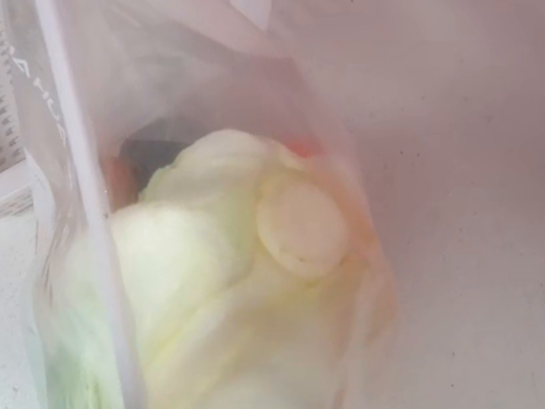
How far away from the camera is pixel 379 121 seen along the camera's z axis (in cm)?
39.1

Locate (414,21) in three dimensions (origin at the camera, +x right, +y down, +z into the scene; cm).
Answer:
(9.3, -12.0, 40.9)

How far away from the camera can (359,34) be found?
0.410 meters

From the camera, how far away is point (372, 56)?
15.95 inches

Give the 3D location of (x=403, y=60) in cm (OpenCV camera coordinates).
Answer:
(8.3, -9.3, 40.2)

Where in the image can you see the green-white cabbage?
(216, 282)

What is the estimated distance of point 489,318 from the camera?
1.167ft

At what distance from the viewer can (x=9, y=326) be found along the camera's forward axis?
37.0cm

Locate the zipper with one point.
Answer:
(76,125)

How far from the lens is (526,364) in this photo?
348 millimetres

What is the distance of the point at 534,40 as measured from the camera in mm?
400

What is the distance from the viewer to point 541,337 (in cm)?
35.2
